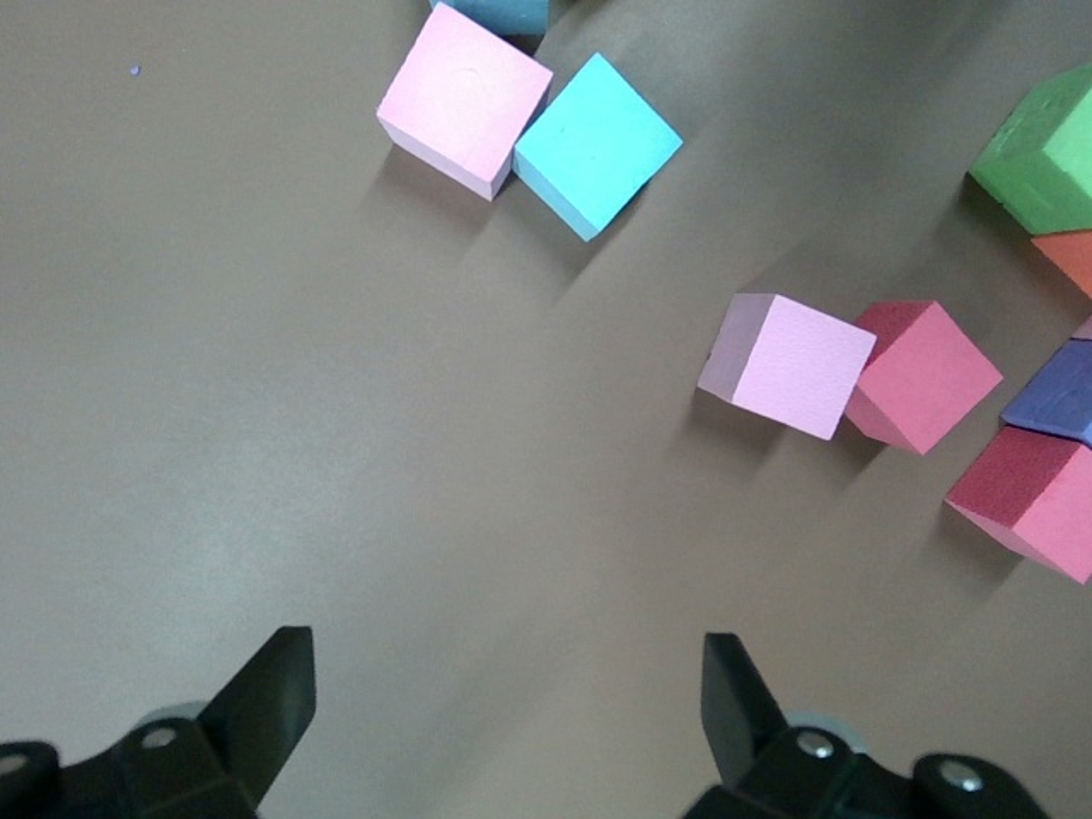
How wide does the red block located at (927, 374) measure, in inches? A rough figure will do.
Around 3 in across.
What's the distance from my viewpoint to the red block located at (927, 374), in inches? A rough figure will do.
Close to 14 in.
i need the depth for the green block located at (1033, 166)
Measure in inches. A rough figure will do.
Approximately 14 in.
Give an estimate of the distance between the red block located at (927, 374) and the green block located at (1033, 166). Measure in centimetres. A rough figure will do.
Around 12 cm.
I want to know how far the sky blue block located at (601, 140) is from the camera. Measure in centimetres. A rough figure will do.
Roughly 32 cm from the viewpoint.
